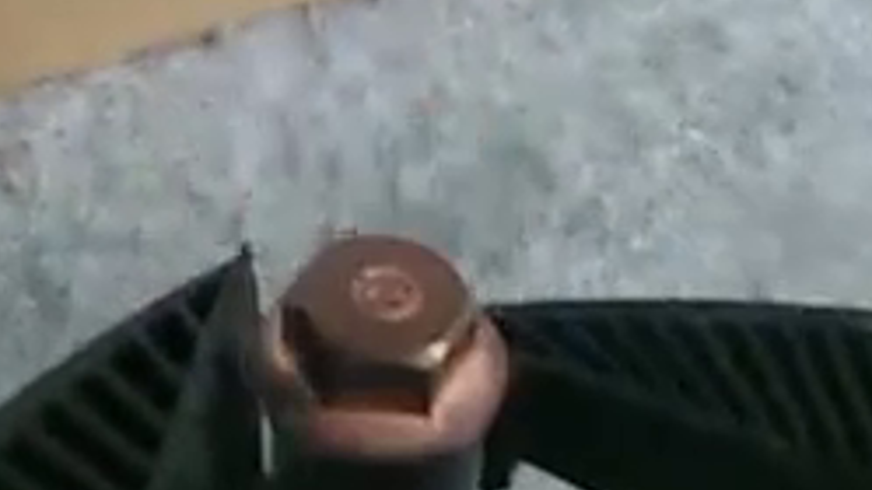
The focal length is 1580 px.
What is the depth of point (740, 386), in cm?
14.2
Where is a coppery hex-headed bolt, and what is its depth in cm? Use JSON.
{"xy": [376, 320], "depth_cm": 12.0}
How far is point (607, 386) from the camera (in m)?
0.142
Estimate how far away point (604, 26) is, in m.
0.323
